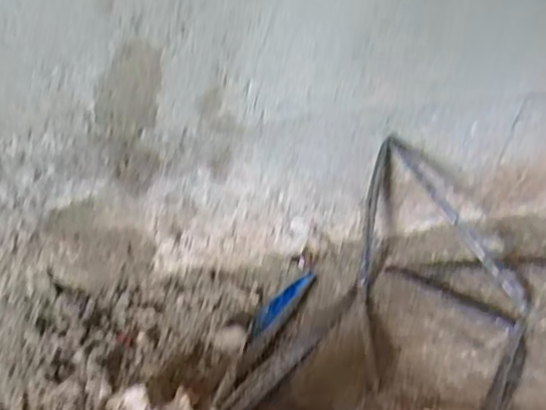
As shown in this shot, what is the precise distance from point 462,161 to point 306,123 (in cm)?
25.4

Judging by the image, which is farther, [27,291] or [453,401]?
[27,291]

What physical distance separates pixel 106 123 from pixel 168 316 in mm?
222

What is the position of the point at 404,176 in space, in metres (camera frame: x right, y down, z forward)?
(0.170, -0.037, 0.795)

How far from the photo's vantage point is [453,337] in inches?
26.68

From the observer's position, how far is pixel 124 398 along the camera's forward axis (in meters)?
0.563

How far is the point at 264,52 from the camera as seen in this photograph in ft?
2.138

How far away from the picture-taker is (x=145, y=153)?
67.3 centimetres

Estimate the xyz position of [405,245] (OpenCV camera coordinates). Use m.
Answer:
(0.181, 0.056, 0.836)

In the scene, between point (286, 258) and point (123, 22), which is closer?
point (123, 22)

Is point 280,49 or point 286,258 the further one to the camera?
point 286,258

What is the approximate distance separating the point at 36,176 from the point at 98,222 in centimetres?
8.5

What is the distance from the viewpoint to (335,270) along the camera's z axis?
78.3cm

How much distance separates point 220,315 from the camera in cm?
69.5

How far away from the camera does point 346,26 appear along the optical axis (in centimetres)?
71.4

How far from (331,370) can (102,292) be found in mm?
278

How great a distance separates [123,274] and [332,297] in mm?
248

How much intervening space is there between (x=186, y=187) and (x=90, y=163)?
4.40 inches

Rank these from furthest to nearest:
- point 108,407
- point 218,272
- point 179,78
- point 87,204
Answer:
point 218,272 > point 87,204 > point 179,78 > point 108,407

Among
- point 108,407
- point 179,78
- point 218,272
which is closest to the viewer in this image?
point 108,407

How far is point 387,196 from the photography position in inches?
31.66

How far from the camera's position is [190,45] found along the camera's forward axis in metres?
0.620

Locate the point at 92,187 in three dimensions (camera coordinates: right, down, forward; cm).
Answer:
(-19.4, -1.9, 68.6)
